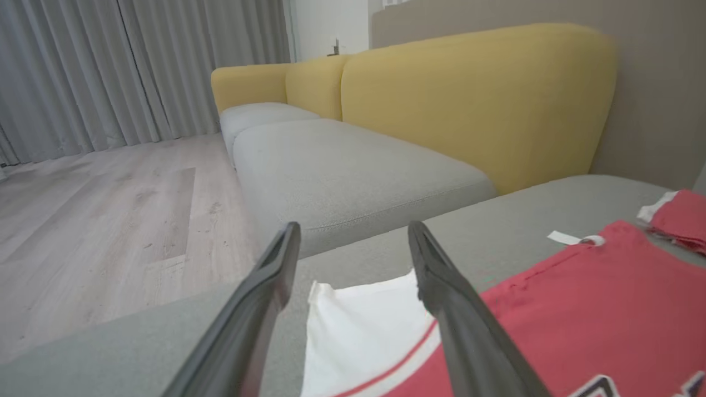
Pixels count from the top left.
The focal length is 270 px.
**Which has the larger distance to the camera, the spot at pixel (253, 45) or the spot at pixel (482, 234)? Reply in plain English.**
I'd go with the spot at pixel (253, 45).

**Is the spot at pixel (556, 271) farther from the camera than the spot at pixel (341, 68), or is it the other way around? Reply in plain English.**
My answer is the spot at pixel (341, 68).

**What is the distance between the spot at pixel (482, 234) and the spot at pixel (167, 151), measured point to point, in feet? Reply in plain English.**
~9.4 ft

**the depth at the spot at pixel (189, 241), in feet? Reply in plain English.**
Roughly 3.5 ft from the viewpoint.

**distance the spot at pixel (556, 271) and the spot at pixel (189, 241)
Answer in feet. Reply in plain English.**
Estimated: 3.9 ft.

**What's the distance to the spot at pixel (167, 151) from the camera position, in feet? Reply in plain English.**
8.1 ft.

